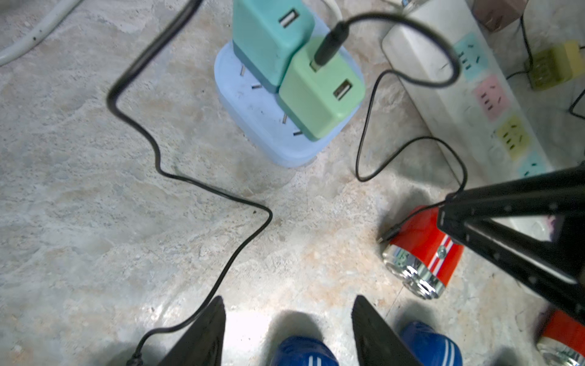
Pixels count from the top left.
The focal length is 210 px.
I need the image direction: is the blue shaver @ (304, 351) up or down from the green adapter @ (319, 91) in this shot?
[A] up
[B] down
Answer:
B
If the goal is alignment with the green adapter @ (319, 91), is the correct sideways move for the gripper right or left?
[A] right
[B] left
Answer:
A
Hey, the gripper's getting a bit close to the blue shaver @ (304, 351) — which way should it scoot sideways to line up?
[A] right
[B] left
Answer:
A
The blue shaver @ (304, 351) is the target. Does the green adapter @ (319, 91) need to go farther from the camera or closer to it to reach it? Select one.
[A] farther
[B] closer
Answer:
A
